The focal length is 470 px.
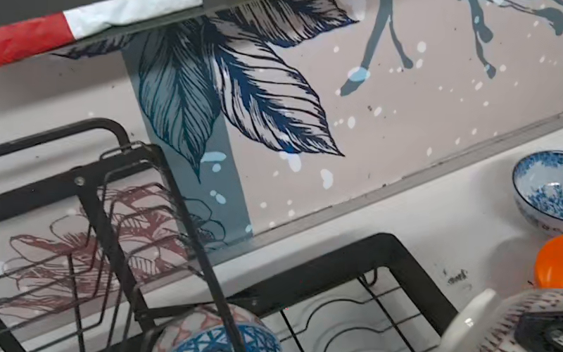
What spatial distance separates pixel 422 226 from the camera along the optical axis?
0.580 m

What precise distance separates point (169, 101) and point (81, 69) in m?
0.087

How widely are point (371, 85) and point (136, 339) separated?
0.377 m

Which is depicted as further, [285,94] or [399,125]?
[399,125]

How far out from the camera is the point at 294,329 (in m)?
0.465

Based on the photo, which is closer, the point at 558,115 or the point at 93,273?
the point at 93,273

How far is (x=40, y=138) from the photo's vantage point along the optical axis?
286 mm

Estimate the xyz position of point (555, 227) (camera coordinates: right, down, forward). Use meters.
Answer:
(0.294, 0.052, 0.499)

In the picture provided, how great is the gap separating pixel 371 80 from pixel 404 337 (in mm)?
287

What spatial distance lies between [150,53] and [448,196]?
0.399 m

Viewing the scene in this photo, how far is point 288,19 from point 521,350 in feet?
1.238

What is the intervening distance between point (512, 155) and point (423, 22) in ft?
0.763

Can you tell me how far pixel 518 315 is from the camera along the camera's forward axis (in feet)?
0.774

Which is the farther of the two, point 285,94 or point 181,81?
point 285,94

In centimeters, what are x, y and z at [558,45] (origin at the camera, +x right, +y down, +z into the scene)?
(39.0, -17.1, 66.6)

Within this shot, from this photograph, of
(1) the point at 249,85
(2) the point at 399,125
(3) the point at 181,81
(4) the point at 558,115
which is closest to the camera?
(3) the point at 181,81

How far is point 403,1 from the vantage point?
0.541 meters

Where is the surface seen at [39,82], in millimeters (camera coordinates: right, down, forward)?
(-219, -78, 439)

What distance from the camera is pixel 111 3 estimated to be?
27.1 cm

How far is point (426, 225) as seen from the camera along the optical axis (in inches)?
22.79

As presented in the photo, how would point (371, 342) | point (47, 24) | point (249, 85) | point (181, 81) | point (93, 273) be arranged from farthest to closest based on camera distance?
point (93, 273) → point (249, 85) → point (181, 81) → point (371, 342) → point (47, 24)

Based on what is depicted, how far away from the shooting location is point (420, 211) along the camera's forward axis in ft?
1.964

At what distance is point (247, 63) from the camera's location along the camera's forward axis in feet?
1.669
